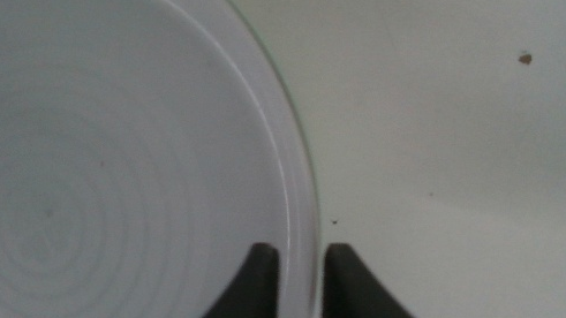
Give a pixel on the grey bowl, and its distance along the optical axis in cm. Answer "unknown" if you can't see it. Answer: (76,166), 17.2 cm
